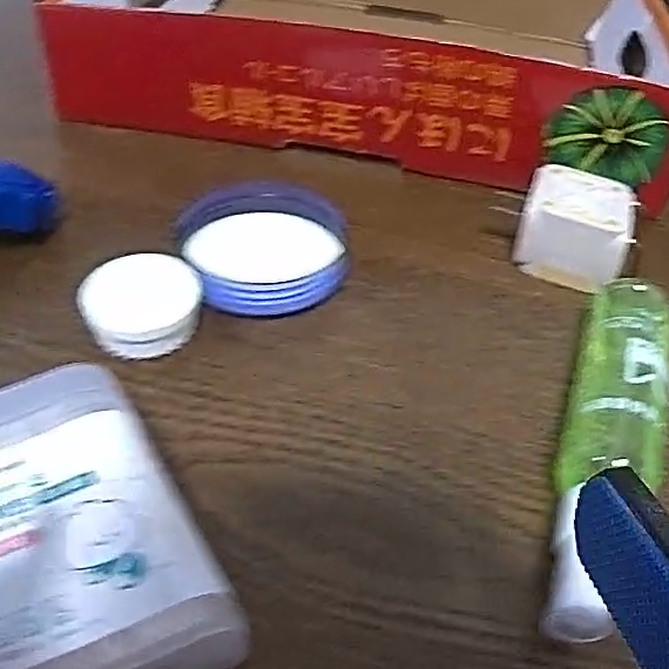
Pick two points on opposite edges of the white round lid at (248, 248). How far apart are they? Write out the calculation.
True size ~ 6.5 cm
Endpoints: (182, 248), (344, 248)
Size in the image = 344 - 182 = 162 px
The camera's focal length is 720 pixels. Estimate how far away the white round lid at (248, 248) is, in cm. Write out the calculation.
Distance from the camera = focal length * true size / size in the image = 720 * 6.5 / 162 = 28.9 cm
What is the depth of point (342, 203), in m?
0.322
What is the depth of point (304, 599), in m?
0.178
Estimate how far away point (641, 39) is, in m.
0.374
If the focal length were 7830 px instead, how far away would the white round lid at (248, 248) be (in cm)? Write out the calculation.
Distance from the camera = focal length * true size / size in the image = 7830 * 6.5 / 162 = 314.2 cm
